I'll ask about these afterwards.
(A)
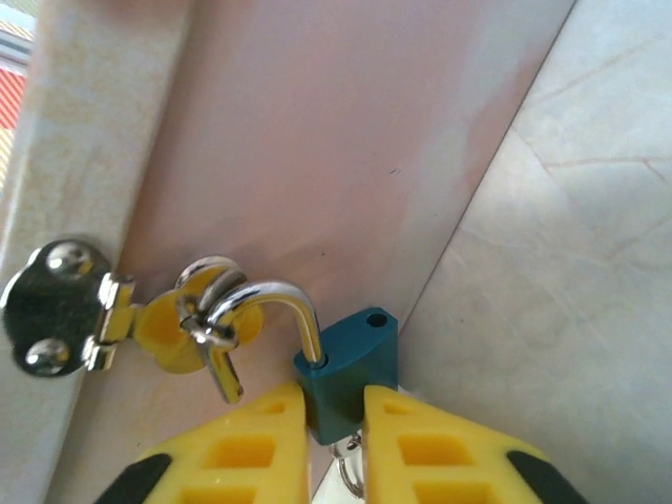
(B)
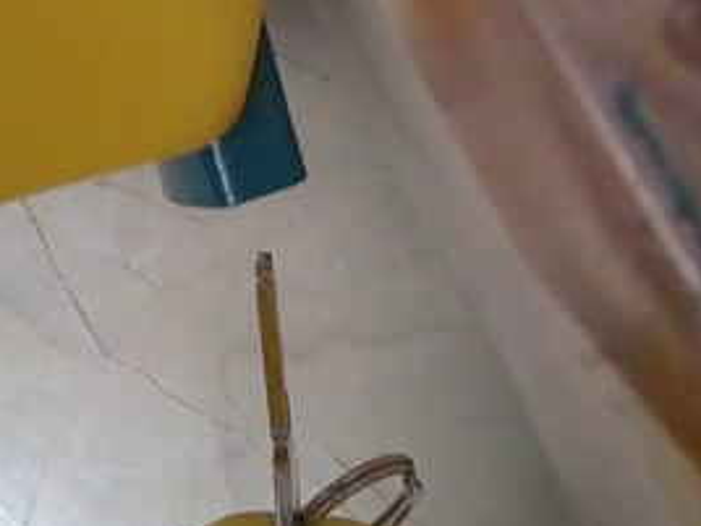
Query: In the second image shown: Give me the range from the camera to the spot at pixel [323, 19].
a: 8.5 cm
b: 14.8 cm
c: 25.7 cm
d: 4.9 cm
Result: b
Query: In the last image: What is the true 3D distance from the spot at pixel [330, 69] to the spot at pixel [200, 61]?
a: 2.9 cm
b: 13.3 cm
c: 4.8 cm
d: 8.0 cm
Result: d
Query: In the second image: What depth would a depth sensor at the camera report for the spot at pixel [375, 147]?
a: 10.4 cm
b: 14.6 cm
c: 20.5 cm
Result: b
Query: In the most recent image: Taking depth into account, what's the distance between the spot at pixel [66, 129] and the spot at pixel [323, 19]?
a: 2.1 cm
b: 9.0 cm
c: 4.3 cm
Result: b
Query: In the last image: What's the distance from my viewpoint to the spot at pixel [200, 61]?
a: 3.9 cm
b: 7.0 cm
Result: b
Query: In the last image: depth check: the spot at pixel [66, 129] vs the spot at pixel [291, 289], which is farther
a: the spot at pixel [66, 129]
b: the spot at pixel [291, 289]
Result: b
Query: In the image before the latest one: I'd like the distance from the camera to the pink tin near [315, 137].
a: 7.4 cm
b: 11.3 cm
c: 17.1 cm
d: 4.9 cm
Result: a
